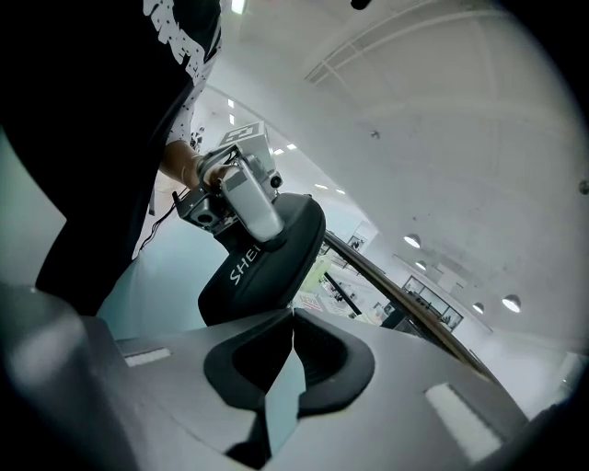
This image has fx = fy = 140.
Calculate the distance from the spot at (373,200) to the spot at (379,131). [m] Format: JSON
Answer: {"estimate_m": 2.35}
Calculate the distance from the spot at (369,140) to the spot at (392,167). [m] Format: JSON
Answer: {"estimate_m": 0.90}
Calculate the distance from the spot at (390,166) to the spot at (419,183). [m] Format: JSON
Answer: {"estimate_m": 0.84}
What's the camera depth reading for the spot at (373,200) (m)? Format: JSON
Answer: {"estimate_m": 4.16}
What's the camera's distance to the spot at (390,166) (m)? Format: JSON
Answer: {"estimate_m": 2.77}
Is the spot at (419,183) more than 2.1 meters from where the picture was taken? Format: JSON
Answer: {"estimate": true}
Quick one: depth of the spot at (258,128) (m)? Format: JSON
Answer: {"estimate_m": 0.15}
Of the two, the spot at (369,140) and the spot at (379,131), which one is farther back? Format: JSON
Answer: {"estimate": "spot at (369,140)"}
